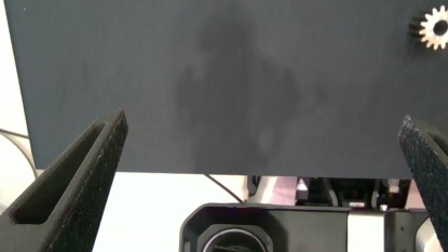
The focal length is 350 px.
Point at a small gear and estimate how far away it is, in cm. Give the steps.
Pixel: (436, 27)
Edge pixels: (430, 13), (447, 43)
Size in pixels = sqrt((447 - 430)**2 + (43 - 13)**2) = 34 px
Real size ~ 3.6 cm
Depth = focal length * real size / size in pixels = 350 * 3.6 / 34 = 37.1 cm
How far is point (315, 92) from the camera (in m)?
0.396
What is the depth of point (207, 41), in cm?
37.8
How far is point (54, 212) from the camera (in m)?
0.078
